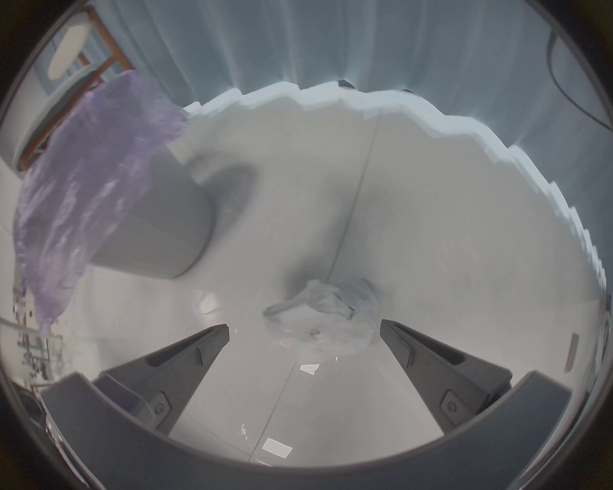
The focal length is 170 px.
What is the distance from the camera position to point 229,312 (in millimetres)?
209

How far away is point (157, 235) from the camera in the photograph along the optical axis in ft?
0.508

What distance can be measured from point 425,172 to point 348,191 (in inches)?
5.92

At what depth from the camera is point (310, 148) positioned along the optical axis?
29.4 centimetres

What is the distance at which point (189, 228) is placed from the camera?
206mm

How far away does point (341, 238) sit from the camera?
22.4cm

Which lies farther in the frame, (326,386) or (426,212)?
(426,212)

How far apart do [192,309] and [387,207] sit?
33.5 centimetres

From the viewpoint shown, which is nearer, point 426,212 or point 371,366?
point 371,366

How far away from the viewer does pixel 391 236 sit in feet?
0.695

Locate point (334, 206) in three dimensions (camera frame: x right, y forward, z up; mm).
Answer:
(43, 243, 59)

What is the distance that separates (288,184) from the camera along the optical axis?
0.889 ft

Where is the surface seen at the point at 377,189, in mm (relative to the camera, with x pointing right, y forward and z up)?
(114, 241, 90)

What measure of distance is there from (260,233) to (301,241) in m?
0.066

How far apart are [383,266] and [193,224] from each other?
0.886 ft

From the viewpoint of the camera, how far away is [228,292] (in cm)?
22.0

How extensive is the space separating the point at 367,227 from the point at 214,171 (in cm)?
33.1

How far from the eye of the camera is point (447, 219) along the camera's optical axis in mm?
203

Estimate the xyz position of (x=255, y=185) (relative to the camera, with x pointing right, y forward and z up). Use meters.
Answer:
(-0.091, 0.282, 0.110)

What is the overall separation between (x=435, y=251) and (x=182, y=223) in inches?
13.66
